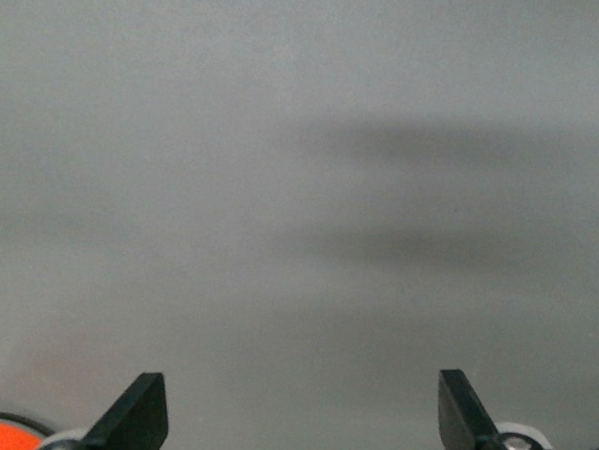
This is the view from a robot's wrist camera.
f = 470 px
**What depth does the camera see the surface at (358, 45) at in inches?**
14.9

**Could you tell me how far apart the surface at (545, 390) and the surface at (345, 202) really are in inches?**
12.0

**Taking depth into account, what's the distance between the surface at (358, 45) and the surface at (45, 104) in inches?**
10.9

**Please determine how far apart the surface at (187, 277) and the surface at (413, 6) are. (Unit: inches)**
12.7

